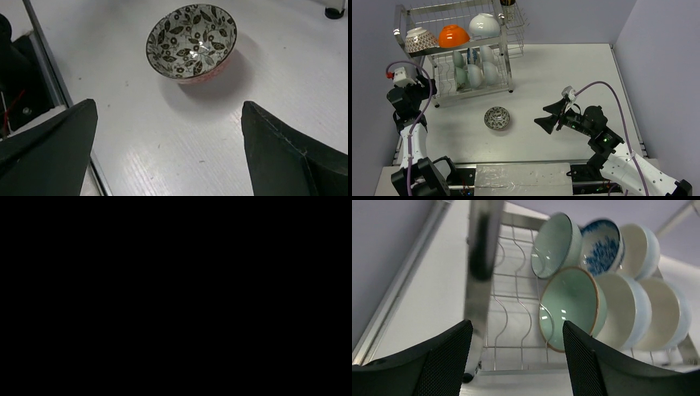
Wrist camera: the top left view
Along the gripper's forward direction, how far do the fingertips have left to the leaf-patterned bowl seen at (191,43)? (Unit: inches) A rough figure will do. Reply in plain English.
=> In the gripper's forward direction, the gap from the tips to the leaf-patterned bowl seen at (191,43) measures 9 inches.
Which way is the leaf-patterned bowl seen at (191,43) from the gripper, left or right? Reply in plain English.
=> Relative to my fingers, the leaf-patterned bowl seen at (191,43) is on my right.
